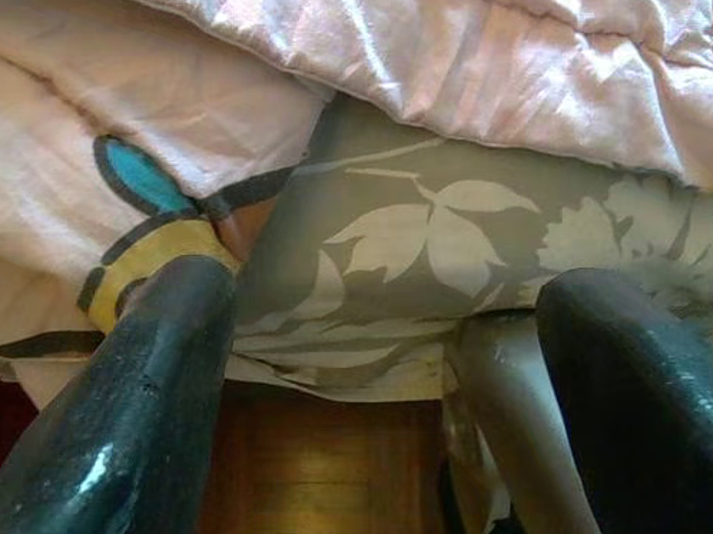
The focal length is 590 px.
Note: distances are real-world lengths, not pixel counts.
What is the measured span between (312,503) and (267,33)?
0.52 metres

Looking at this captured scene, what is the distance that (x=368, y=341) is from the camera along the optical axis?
33.7 centimetres

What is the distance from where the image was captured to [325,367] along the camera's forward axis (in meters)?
0.38

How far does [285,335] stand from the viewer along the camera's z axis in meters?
0.32

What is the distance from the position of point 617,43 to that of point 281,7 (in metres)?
0.13

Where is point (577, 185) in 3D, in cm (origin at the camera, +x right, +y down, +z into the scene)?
(9.1, -3.4, 24.0)

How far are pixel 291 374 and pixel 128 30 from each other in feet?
0.86

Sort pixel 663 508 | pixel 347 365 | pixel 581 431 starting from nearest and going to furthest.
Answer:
pixel 663 508, pixel 581 431, pixel 347 365

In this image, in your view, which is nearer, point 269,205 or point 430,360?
point 269,205

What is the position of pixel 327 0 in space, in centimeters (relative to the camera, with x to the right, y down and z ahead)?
(-1.1, -9.5, 20.3)

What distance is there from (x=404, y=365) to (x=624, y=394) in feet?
1.03

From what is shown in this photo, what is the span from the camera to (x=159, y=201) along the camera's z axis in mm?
190

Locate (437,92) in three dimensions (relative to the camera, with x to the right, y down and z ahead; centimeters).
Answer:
(3.1, -6.8, 22.4)

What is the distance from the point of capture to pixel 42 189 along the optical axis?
178 millimetres

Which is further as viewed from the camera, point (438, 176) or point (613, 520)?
point (438, 176)

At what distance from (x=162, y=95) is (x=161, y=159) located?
0.84 inches

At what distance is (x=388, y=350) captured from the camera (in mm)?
358

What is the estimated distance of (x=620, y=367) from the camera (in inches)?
2.95

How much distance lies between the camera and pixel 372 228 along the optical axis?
25.2 centimetres

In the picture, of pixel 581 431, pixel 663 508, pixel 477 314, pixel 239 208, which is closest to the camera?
pixel 663 508

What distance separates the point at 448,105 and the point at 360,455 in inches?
18.11

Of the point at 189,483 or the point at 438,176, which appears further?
the point at 438,176

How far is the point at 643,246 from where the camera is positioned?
0.819 ft
